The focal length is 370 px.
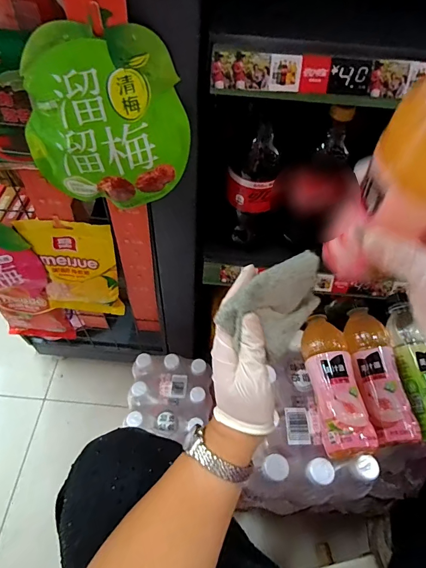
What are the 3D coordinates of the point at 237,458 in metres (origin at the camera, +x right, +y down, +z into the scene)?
(0.022, 0.154, 0.324)

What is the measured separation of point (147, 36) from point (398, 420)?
503 mm

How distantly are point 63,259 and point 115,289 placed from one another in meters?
0.100

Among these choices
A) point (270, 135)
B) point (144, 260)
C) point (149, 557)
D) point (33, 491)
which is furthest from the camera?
point (33, 491)

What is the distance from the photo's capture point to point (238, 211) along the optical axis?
0.540 metres

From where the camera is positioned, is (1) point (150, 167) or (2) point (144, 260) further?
(2) point (144, 260)

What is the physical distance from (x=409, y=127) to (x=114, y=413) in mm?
1003

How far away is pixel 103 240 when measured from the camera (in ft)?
1.793

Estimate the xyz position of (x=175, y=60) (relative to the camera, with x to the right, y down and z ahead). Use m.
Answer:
(-0.035, -0.205, 0.337)

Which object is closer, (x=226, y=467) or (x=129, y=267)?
(x=226, y=467)

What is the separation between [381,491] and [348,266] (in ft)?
1.738

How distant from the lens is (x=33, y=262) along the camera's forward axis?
22.64 inches

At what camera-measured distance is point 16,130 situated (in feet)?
1.259

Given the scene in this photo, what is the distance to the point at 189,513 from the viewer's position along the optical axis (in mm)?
313

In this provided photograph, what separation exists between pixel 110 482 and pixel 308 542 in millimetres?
624

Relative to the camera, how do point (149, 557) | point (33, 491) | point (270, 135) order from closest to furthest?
point (149, 557)
point (270, 135)
point (33, 491)

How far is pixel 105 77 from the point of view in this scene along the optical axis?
0.328 meters

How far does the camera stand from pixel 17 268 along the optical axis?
0.577m

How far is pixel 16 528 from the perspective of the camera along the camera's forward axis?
2.572ft

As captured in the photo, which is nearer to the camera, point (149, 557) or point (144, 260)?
point (149, 557)

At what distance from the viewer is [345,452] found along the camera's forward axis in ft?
1.448

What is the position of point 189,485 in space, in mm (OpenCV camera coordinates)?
(-20, 177, 321)

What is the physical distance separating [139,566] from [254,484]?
242 millimetres
